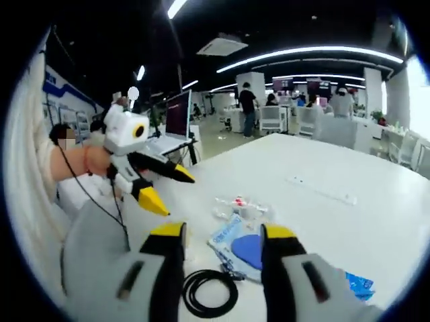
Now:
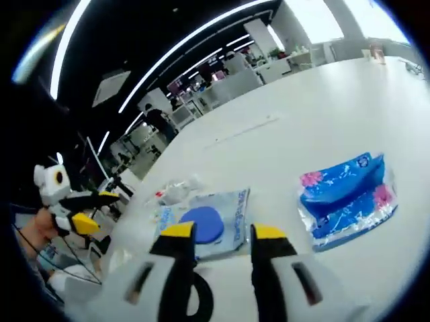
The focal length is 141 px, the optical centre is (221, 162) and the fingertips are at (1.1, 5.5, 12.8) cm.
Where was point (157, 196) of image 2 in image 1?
[236, 203]
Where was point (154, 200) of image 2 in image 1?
[229, 203]
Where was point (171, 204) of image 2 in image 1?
[242, 217]
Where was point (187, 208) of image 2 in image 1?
[253, 230]
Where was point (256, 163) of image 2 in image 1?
[321, 233]
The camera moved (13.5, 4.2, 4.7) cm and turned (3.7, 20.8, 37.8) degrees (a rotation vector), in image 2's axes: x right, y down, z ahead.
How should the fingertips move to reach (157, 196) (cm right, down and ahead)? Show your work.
Same point in image 1: (236, 203)
Lens distortion: too large to triangulate
Depth by eye ≈ 30.6 cm
Right of the camera ≈ -15.3 cm
Down from the camera ≈ 8.0 cm
From the fingertips = (right, down, depth) − fingertips = (-15.3, 8.0, 30.6) − (1.1, 5.5, 12.8) = (-16.4, 2.5, 17.8) cm
Between the fingers? no
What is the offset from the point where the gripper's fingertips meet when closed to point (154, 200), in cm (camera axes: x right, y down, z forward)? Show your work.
Same point in image 1: (229, 203)
Lens distortion: too large to triangulate
Depth by eye ≈ 30.4 cm
Right of the camera ≈ -16.3 cm
Down from the camera ≈ 9.2 cm
From the fingertips = (right, down, depth) − fingertips = (-16.3, 9.2, 30.4) − (1.1, 5.5, 12.8) = (-17.4, 3.7, 17.6) cm
Between the fingers? no
